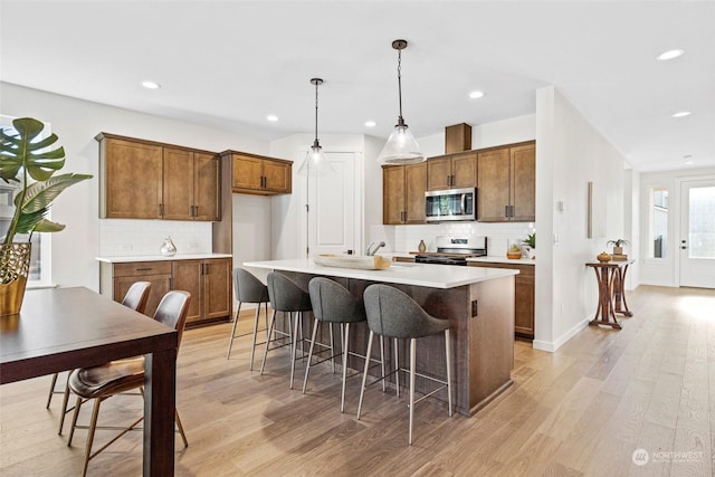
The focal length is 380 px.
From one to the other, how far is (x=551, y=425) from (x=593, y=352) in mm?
1858

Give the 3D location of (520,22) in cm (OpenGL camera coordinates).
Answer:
(119, 157, -274)

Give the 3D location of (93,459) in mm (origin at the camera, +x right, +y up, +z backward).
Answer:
(-1422, -1190, -2020)

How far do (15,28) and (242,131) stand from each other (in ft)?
9.65

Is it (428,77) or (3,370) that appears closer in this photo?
(3,370)

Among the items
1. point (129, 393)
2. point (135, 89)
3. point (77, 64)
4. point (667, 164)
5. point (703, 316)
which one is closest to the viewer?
point (129, 393)

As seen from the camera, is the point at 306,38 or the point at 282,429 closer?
the point at 282,429

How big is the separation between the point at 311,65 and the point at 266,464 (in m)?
3.17

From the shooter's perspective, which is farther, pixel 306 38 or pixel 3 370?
pixel 306 38

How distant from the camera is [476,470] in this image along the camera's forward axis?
1928 mm

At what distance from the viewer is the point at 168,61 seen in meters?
3.38

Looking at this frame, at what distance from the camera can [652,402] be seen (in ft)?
8.74

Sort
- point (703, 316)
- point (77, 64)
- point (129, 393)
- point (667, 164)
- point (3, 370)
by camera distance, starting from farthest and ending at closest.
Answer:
point (667, 164) → point (703, 316) → point (77, 64) → point (129, 393) → point (3, 370)

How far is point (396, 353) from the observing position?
2857mm

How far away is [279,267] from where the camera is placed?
338 cm

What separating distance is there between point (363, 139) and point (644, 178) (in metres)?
6.96

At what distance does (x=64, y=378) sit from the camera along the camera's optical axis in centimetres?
311

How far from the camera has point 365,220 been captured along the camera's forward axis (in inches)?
228

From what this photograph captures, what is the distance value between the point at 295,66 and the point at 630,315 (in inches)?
218

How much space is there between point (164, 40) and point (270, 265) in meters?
2.06

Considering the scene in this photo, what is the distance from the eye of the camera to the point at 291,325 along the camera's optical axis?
362cm

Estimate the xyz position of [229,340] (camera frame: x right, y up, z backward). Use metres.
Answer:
(-1.47, -1.17, -4.31)

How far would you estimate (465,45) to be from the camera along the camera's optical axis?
306 cm
